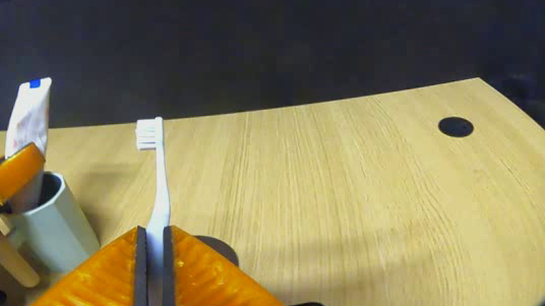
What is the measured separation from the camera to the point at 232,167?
0.40 metres

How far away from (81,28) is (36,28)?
10.5cm

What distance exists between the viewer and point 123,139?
497mm

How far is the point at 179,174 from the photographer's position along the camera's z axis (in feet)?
1.31

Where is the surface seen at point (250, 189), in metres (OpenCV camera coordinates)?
(-0.022, 0.046, 0.363)

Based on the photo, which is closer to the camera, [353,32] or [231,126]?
[353,32]

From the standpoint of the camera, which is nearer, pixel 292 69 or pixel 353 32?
pixel 353 32

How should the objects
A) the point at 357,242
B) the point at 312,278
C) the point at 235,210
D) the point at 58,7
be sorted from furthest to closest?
the point at 58,7
the point at 235,210
the point at 357,242
the point at 312,278

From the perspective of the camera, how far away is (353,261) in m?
0.26

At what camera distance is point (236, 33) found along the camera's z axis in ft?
1.43

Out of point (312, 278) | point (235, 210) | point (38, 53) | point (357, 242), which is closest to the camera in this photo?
point (312, 278)

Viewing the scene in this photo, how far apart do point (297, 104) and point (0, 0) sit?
585 millimetres

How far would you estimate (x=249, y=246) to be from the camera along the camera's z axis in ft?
0.95

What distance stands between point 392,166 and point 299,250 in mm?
155

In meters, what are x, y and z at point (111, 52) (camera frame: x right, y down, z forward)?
(-0.258, -0.185, 0.462)

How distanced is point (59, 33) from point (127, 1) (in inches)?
6.22

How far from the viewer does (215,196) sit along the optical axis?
1.173 feet

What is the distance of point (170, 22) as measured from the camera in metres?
0.42

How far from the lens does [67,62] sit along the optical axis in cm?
47.5

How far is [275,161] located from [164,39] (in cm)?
26.4

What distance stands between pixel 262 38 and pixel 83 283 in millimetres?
426

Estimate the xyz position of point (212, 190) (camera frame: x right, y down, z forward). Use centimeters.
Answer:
(-6.6, 4.9, 36.8)
